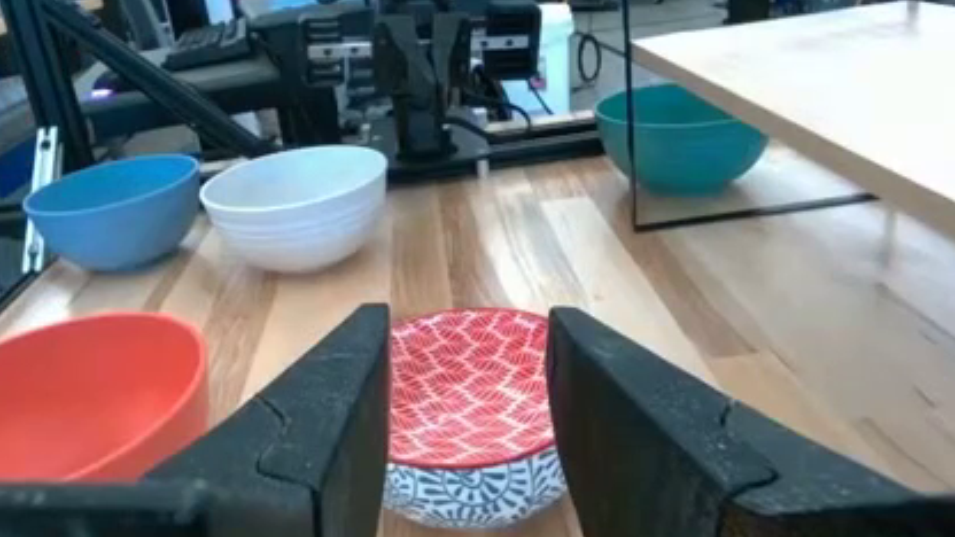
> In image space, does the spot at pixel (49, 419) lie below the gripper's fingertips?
Yes.
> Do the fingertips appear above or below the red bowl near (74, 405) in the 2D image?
The fingertips appear above the red bowl near (74, 405) in the 2D image.
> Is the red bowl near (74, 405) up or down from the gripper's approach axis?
Go down.
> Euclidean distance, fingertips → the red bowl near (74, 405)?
About 355 millimetres straight-line.
